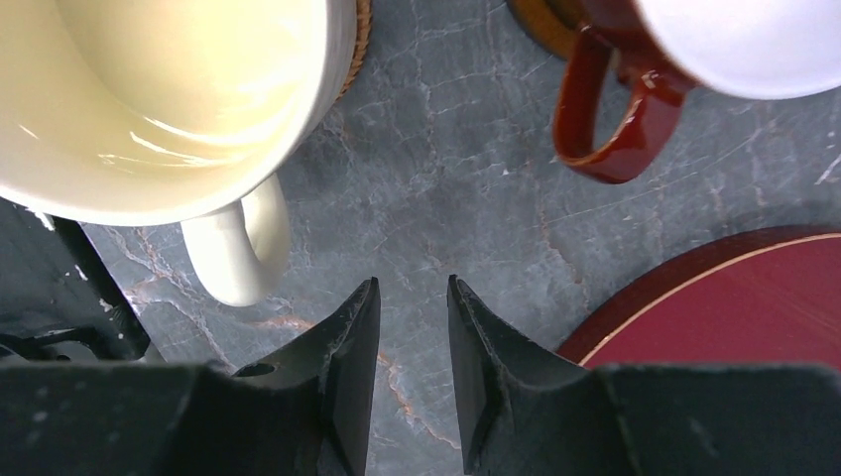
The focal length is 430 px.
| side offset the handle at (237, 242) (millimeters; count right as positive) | -47 |
